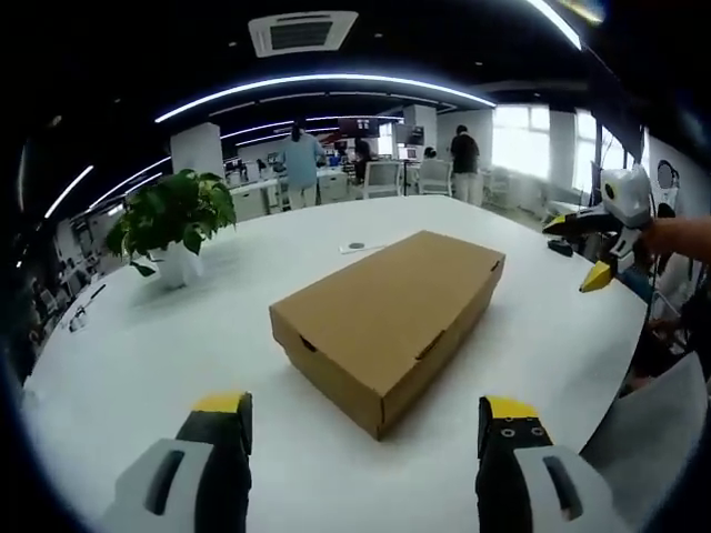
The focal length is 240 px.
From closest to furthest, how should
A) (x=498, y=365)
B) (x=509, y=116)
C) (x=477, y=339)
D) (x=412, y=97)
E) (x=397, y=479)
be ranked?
(x=397, y=479), (x=498, y=365), (x=477, y=339), (x=509, y=116), (x=412, y=97)

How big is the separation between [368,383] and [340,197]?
9.990 ft

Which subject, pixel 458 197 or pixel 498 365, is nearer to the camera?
pixel 498 365

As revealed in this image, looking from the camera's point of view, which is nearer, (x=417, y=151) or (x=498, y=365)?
(x=498, y=365)

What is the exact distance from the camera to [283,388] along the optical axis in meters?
0.249

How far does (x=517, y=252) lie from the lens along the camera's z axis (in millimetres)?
540

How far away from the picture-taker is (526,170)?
10.737 ft

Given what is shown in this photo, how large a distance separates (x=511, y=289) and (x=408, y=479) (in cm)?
38.3

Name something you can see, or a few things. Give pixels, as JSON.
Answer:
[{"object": "white worktop", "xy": [166, 344]}]

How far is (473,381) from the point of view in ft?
0.792

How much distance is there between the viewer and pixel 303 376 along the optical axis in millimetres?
263

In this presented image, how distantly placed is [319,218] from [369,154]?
81.49 inches

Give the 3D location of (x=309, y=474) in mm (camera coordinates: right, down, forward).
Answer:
(-53, 171, 162)

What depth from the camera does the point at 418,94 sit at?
3.698 metres

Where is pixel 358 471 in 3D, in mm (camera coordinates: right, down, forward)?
(-8, 165, 166)

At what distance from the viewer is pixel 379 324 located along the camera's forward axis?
198 millimetres

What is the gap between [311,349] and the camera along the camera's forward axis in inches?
7.37

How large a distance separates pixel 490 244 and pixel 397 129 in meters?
3.301
